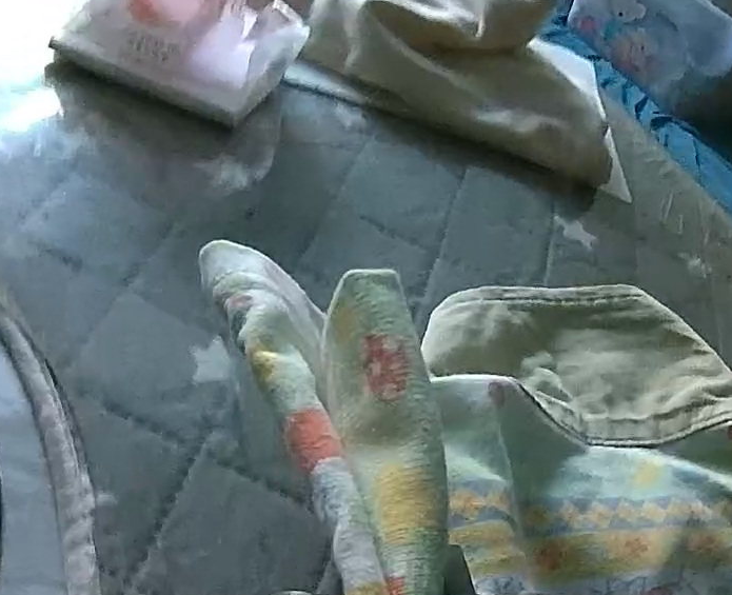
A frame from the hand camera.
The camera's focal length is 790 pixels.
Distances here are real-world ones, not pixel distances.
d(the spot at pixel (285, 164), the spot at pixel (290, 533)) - 20 cm
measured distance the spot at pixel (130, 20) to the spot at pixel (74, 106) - 5 cm
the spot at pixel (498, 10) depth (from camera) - 49 cm
